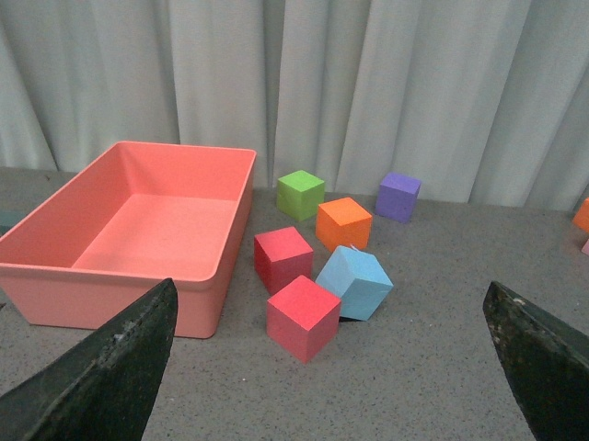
Would the purple cube at pixel (x=399, y=190) make it through a 4 cm-wide passage? Reply YES or NO.

NO

For the block at pixel (x=304, y=310) and the purple cube at pixel (x=399, y=190), which is farther from the camera? Answer in a sentence.

That's the purple cube.

What would you say the width of the block at pixel (x=304, y=310) is in centimetres? Tell me briefly.

About 8.4 cm, judging by the image.

Roughly how far is the purple cube at pixel (x=399, y=190) from the block at pixel (x=304, y=310) in the actual scene in centimetres? Tell me briefly.

Just about 32.5 cm.

